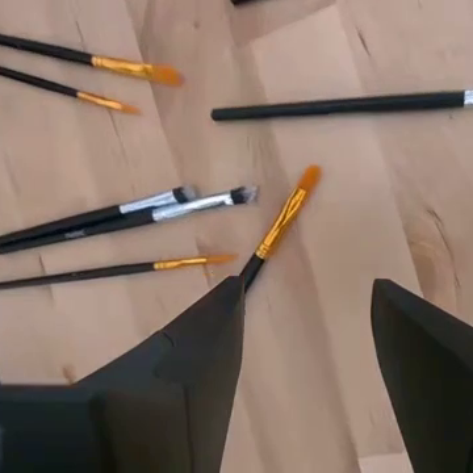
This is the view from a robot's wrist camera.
(1) With x increasing toward the image's left edge, which of the thin paintbrush at (163, 74) or the long handle at (431, 100) has the smaller x?
Solution: the long handle
(2) Which side of the image centre has room free of the long handle at (431, 100), right or left?
Solution: left
(3) On which side should I place a label so it sits over the thin paintbrush at (163, 74), right or left?
Solution: left
(4) Suppose the image is mirrored top-to-bottom; is the long handle at (431, 100) then positioned higher in it than the gold ferrule at (294, 202)?
Solution: no
